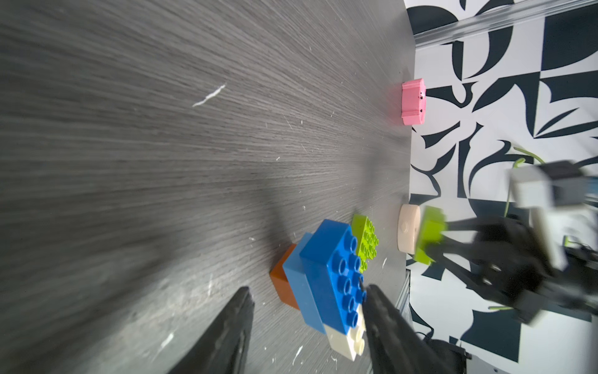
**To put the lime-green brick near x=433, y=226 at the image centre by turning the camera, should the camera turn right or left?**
right

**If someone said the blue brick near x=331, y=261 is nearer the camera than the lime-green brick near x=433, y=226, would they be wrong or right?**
right

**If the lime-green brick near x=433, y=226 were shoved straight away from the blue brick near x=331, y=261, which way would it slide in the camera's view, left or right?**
right

